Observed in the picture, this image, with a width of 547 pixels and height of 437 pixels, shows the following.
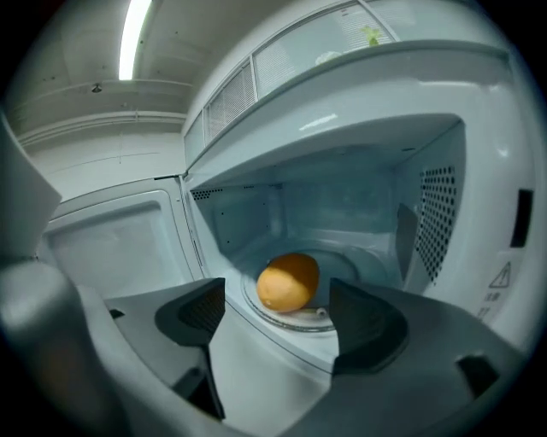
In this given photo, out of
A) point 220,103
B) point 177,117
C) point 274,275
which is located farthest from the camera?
point 177,117

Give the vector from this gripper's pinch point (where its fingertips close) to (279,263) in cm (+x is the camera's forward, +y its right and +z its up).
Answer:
(4.6, 1.5, -0.4)

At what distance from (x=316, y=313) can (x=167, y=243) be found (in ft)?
0.82

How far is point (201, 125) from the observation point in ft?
5.11

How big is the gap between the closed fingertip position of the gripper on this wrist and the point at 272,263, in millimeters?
53

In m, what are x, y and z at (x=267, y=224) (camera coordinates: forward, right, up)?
(0.370, -0.016, -0.023)

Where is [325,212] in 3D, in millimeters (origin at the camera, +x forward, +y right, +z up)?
(330, 137, 13)

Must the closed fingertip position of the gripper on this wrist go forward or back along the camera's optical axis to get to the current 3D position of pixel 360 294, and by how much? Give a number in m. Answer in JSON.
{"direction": "back", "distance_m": 0.050}

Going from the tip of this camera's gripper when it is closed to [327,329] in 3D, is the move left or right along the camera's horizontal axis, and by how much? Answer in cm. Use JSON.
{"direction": "right", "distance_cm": 6.7}

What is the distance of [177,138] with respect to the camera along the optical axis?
7.052 feet

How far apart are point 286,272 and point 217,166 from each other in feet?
0.44

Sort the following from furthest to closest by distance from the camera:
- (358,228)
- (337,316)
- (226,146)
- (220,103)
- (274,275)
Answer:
1. (220,103)
2. (358,228)
3. (274,275)
4. (226,146)
5. (337,316)

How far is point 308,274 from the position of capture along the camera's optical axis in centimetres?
13.9

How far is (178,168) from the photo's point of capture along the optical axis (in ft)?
7.34

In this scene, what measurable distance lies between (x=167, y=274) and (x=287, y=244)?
289 mm

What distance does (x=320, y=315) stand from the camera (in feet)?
0.43

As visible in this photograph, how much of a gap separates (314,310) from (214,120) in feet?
6.37

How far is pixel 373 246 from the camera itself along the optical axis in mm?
253

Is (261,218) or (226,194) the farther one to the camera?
(261,218)

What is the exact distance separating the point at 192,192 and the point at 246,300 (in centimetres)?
19.5

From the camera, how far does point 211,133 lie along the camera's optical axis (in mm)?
1407

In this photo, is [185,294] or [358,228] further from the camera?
[358,228]

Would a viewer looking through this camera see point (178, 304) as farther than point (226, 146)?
No

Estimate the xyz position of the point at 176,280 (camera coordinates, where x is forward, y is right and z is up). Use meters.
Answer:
(0.193, -0.181, -0.119)

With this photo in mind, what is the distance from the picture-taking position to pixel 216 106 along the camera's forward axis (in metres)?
1.24

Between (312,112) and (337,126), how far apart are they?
14mm

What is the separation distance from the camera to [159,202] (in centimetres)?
16.8
